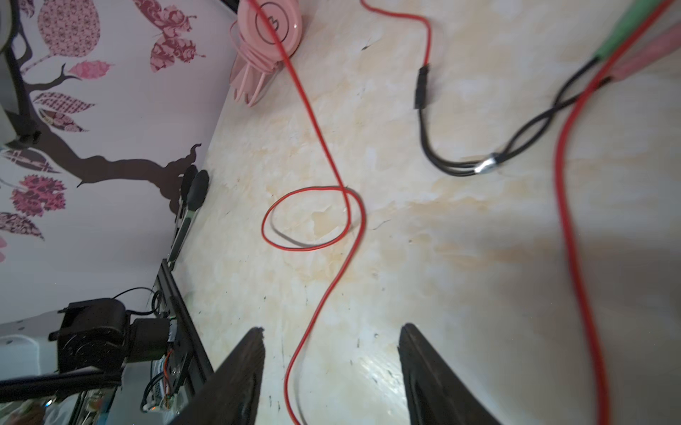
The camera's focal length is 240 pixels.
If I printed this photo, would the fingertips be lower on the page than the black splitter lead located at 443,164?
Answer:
Yes
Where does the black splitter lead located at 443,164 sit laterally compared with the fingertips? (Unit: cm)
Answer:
Right: 8.1 centimetres
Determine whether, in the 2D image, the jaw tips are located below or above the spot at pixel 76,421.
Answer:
Above
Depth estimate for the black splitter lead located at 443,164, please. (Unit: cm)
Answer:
16.7 centimetres
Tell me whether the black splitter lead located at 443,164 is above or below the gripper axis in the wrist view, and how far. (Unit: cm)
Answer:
Up: 3.4 centimetres
